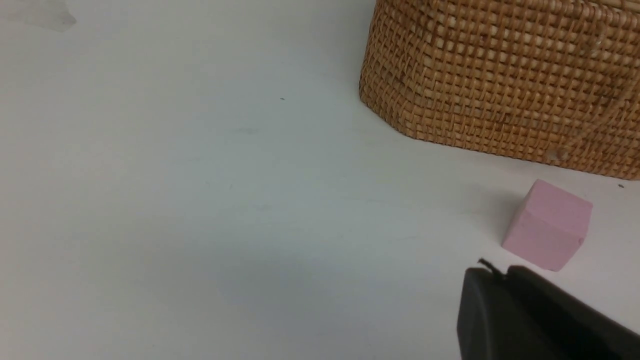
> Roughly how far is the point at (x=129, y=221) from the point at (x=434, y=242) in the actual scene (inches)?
They're about 6.9 inches apart.
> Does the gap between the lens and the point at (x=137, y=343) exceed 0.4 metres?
no
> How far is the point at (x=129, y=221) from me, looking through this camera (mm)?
Depth: 248 millimetres.
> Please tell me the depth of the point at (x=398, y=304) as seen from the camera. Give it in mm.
Roughly 238 millimetres.
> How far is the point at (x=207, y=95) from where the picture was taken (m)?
The point at (x=207, y=95) sits about 0.341 metres away.
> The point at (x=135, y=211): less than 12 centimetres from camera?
no
